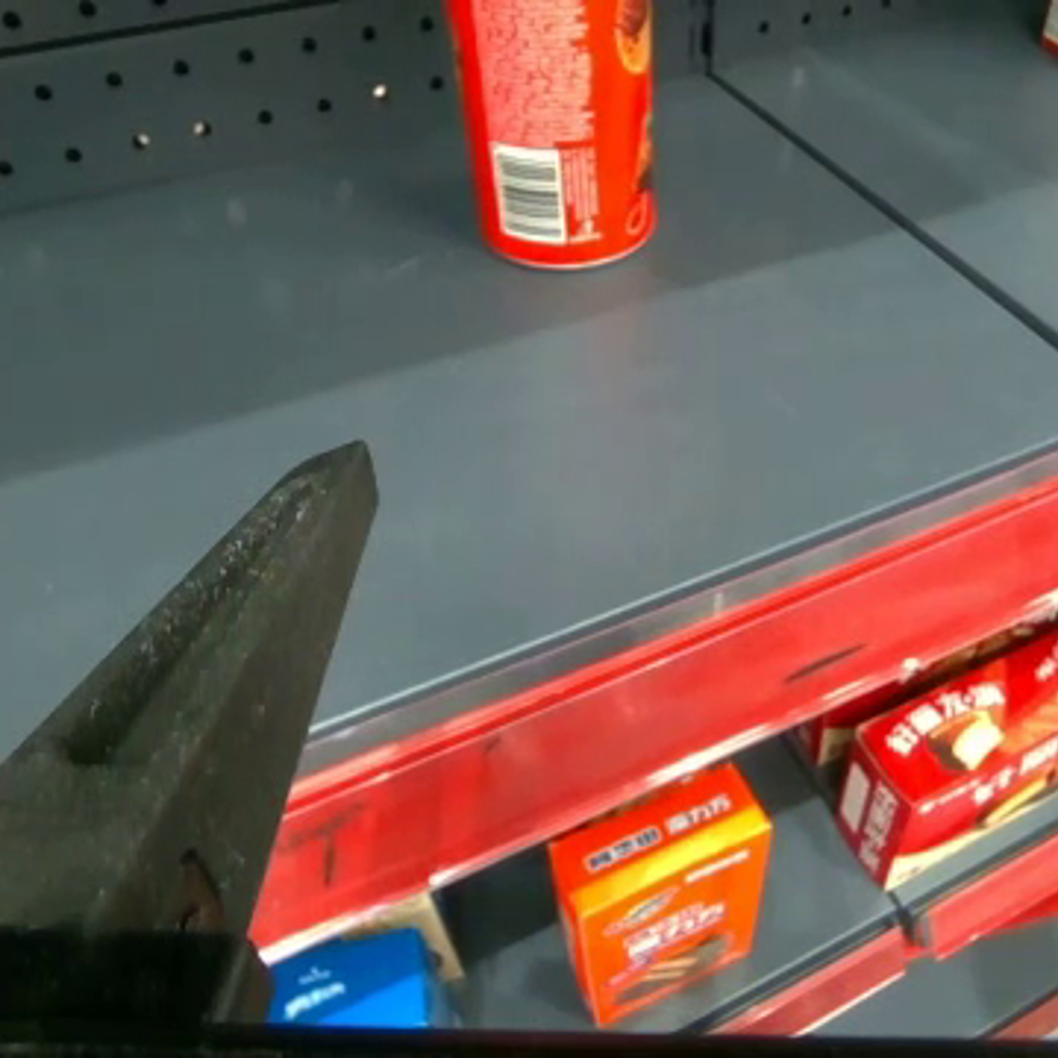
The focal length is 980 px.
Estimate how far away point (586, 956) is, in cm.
48.4
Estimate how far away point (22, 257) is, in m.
0.359
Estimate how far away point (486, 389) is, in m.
0.307
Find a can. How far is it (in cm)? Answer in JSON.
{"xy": [556, 54], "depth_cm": 29.3}
